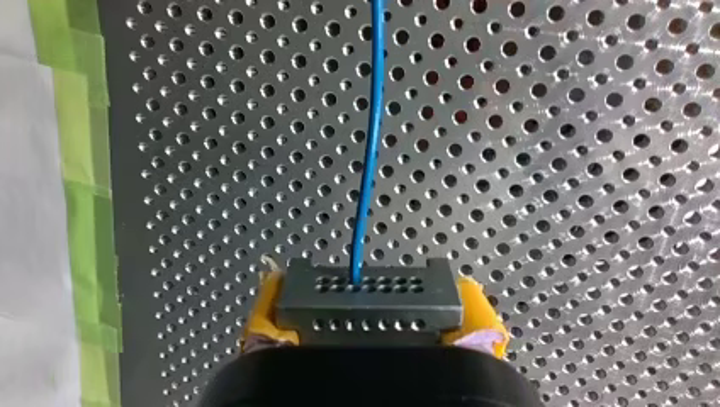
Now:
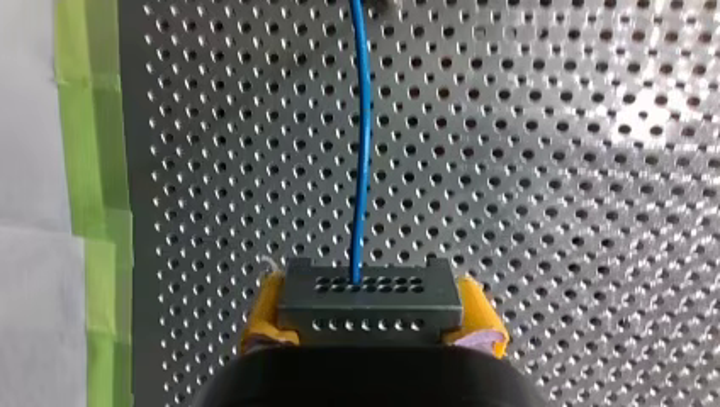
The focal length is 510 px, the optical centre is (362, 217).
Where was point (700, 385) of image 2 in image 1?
out of view
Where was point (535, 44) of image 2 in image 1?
out of view
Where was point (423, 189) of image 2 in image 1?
[460, 23]
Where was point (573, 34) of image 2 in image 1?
out of view
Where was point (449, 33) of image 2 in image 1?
out of view
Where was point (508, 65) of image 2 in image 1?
out of view
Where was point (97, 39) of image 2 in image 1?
out of view
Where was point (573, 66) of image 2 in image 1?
out of view
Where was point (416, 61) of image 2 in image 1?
out of view
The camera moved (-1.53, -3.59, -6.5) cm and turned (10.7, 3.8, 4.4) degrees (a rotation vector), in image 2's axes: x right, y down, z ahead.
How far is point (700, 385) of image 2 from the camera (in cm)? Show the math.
Same point in image 1: out of view, so can't triangulate
Depth by eye ≈ 37.5 cm
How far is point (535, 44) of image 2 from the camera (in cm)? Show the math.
Same point in image 1: out of view, so can't triangulate
Depth by eye ≈ 33.6 cm
